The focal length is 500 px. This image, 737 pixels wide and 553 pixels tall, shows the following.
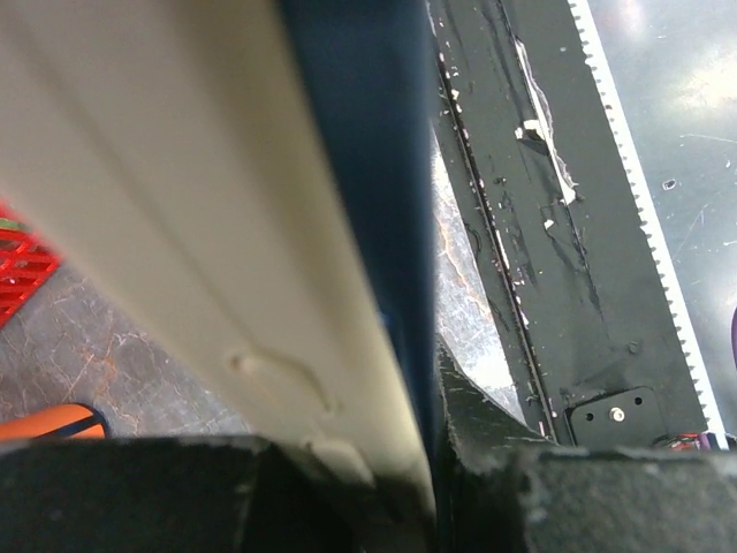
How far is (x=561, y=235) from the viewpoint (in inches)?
15.07

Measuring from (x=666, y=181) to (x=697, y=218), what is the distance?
39 mm

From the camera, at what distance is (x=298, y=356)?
49 millimetres

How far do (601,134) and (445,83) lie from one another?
0.132 meters

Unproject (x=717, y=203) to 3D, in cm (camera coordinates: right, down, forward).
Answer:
(28.1, -5.9, 37.5)

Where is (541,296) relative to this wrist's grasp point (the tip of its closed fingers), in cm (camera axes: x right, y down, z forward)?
(12.6, -0.3, 23.4)

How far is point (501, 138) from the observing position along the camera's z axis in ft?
1.279

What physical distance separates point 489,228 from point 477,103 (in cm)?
10.2

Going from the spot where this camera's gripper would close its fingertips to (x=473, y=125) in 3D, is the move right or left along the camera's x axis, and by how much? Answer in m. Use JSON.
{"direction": "right", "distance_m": 0.074}

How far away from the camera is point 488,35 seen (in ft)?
1.288

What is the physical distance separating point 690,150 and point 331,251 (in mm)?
436

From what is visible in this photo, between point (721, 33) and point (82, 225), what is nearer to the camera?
point (82, 225)

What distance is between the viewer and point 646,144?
0.380 m

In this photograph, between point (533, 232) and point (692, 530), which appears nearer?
point (692, 530)

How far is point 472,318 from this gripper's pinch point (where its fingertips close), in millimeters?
250

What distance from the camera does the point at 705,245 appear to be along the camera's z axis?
37.5 centimetres

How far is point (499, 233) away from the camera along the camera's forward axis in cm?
38.8

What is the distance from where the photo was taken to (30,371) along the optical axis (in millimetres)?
408

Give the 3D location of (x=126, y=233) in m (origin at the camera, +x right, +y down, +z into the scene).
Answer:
(-0.020, -0.004, 0.042)

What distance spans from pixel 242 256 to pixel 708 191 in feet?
1.452

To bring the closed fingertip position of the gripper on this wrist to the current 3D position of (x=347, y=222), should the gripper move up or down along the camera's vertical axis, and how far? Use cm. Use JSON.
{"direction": "up", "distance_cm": 2.4}

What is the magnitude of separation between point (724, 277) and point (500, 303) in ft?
0.598

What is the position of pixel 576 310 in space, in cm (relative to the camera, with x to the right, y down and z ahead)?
(16.4, 2.7, 38.0)

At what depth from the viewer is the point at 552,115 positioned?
0.386 meters

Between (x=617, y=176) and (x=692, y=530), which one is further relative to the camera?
(x=617, y=176)
